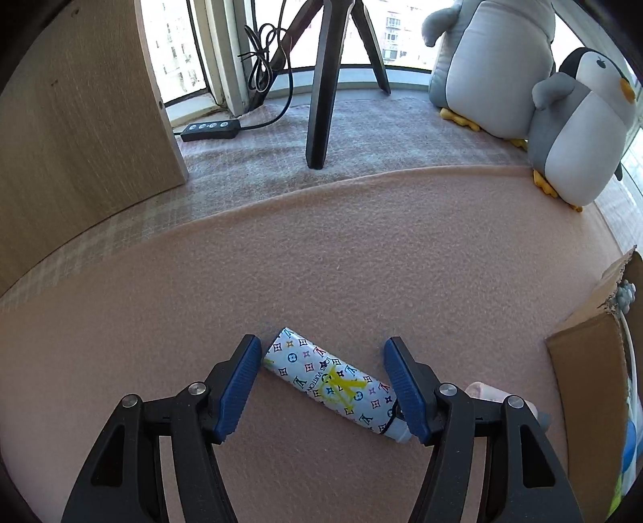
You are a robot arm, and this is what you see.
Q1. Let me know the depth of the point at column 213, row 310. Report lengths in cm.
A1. roughly 13.2 centimeters

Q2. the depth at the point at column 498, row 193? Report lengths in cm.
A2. roughly 17.7 centimeters

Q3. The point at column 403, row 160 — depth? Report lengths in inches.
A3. roughly 7.5 inches

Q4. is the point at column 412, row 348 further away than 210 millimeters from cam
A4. no

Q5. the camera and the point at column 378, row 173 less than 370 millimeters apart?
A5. yes

